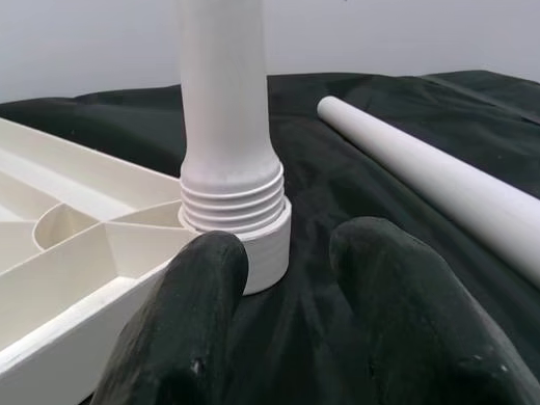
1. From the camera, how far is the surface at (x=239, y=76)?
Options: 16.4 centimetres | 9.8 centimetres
16.4 centimetres
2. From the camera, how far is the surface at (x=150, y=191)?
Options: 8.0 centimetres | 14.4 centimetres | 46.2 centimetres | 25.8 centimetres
25.8 centimetres
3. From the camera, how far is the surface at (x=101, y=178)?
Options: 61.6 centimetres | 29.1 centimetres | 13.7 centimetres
29.1 centimetres
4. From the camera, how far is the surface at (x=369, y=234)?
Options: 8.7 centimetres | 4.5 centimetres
8.7 centimetres
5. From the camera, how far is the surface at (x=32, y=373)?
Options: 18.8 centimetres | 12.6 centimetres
12.6 centimetres
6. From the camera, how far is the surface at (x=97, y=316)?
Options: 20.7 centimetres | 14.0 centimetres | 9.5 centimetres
14.0 centimetres
